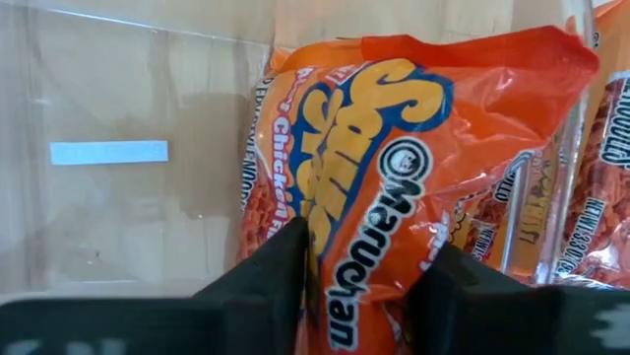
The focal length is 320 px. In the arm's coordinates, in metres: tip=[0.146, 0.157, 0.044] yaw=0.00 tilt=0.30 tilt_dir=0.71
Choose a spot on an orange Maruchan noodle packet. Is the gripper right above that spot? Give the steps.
Orange Maruchan noodle packet: at (395, 169)
Spot straight below the gripper: (343, 232)
Error right in the image ≈ -0.002 m
Error up in the image ≈ 0.027 m
Image right, in the arm's axes = (cos(yaw), sin(yaw)) = (cos(0.00), sin(0.00)) = (1.000, 0.000)
Image up, in the arm's axes = (-sin(yaw), cos(yaw)) = (0.000, 1.000)
Move = error right × image right + error up × image up = -0.002 × (1.000, 0.000) + 0.027 × (0.000, 1.000) = (-0.002, 0.027) m
New position = tip + move = (0.146, 0.157) + (-0.002, 0.027) = (0.144, 0.184) m
Distance to move = √((-0.002)² + 0.027²) = 0.027 m
Lined up (within 0.02 m)? 0.027 ≥ 0.02, so no
